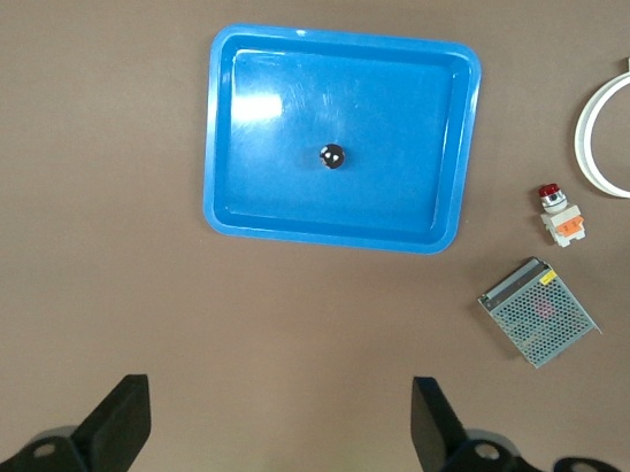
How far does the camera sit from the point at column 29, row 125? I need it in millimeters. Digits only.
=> 587
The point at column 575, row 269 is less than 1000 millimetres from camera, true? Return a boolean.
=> true
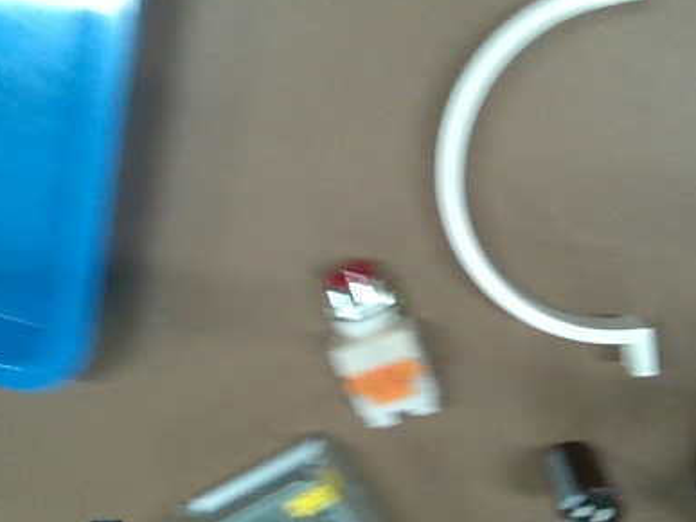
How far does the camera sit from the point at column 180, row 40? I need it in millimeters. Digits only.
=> 331
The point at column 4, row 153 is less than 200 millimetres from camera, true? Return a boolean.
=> false
